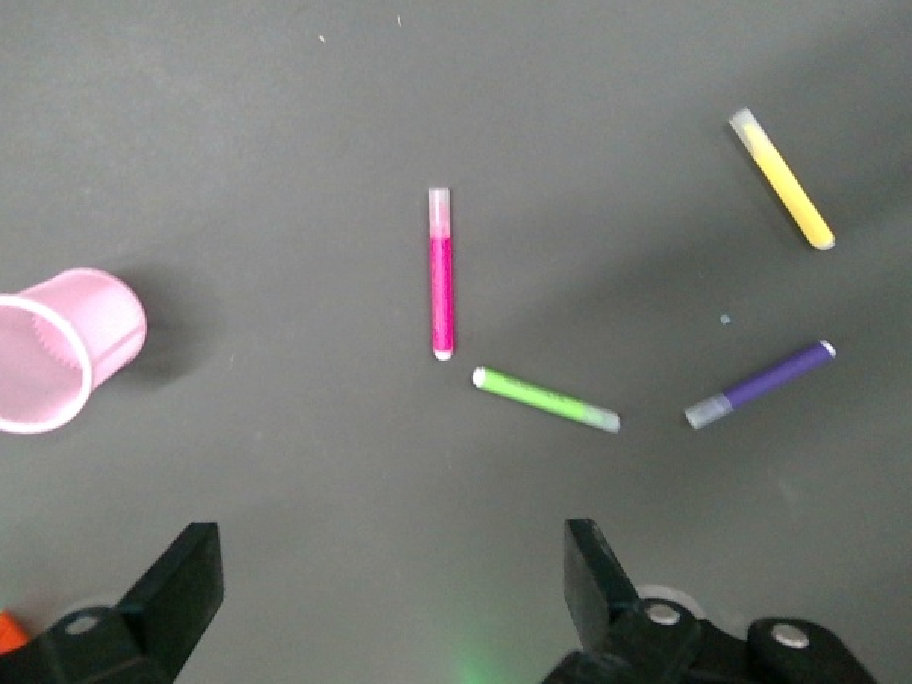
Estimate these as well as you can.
### Would lining up on the cup @ 28,354 mean heading right?
nope

### What advance is still needed to bring the fingertips level with the cup @ 28,354? I need it in meters.
0.268 m

### How far left or right, up or down, and forward or back must the fingertips move to reach the pink marker @ 438,194? I need it in meters.
right: 0.015 m / up: 0.143 m / forward: 0.286 m

